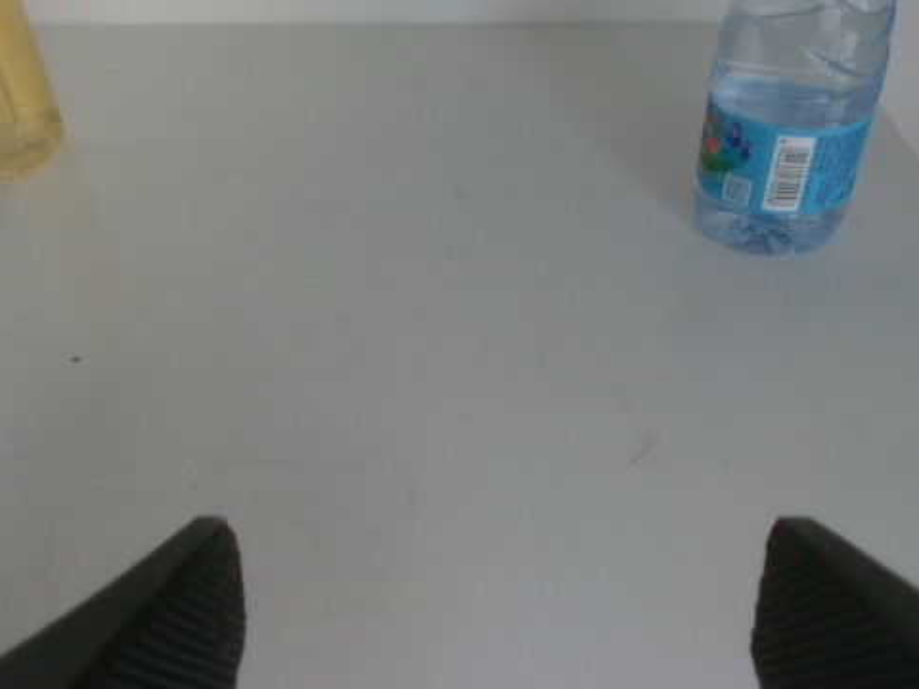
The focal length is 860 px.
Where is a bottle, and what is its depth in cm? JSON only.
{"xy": [799, 66], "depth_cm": 31.8}
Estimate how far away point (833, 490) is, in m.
0.28
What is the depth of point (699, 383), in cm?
31.6
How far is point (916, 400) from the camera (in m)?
0.31
